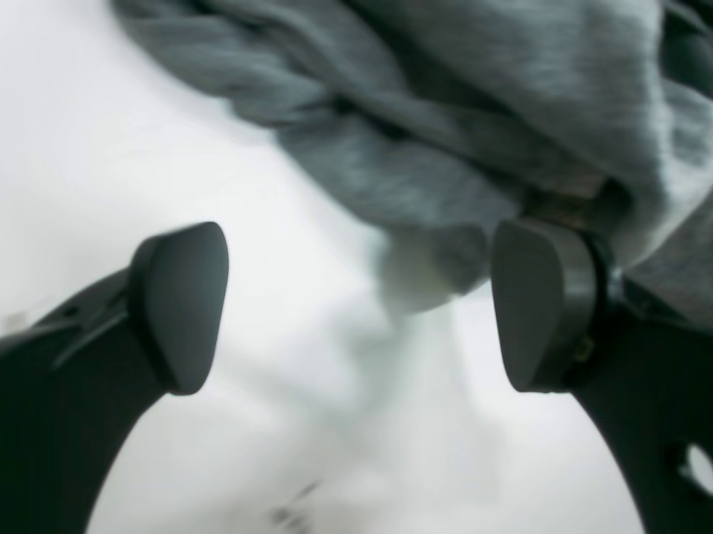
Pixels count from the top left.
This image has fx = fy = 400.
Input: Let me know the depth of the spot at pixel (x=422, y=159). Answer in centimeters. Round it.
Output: Approx. 14 centimetres.
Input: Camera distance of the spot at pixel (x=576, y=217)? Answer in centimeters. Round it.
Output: Approx. 13 centimetres.
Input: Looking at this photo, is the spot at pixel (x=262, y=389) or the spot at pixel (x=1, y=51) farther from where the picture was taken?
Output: The spot at pixel (x=1, y=51).
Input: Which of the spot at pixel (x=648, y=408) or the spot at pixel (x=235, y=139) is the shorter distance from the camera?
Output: The spot at pixel (x=648, y=408).
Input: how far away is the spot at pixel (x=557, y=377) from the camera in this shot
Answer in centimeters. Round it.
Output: Approx. 8 centimetres.
